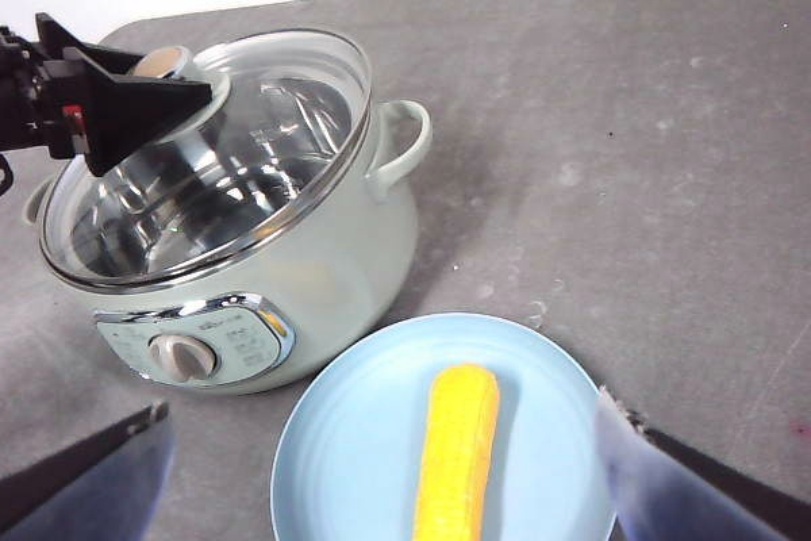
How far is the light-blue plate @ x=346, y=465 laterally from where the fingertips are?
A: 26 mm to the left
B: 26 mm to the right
A

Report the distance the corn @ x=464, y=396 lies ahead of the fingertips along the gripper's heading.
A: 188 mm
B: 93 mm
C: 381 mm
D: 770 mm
A

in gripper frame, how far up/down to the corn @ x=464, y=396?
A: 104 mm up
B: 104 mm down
B

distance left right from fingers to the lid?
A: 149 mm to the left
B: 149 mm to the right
A

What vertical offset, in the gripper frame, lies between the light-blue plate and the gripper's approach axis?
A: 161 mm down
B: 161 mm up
A

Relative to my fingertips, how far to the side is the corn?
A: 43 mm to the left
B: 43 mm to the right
B

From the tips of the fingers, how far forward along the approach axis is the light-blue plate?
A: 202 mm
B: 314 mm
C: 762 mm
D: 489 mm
A

